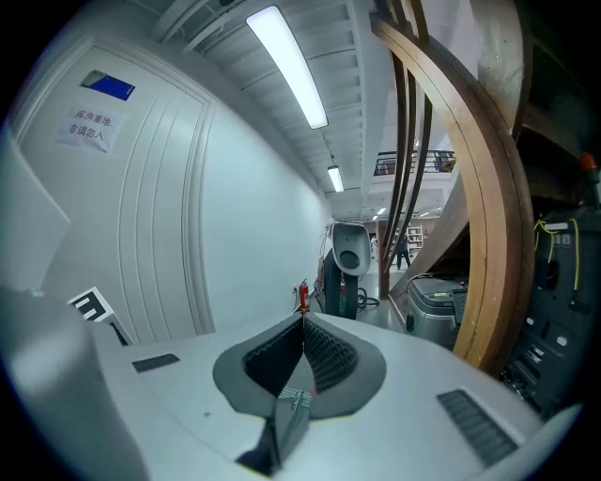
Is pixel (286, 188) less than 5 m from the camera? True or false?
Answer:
true
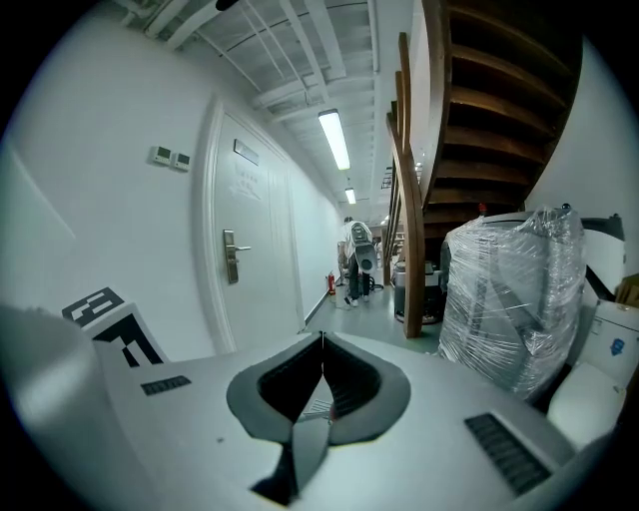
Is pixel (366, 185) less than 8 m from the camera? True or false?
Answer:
true
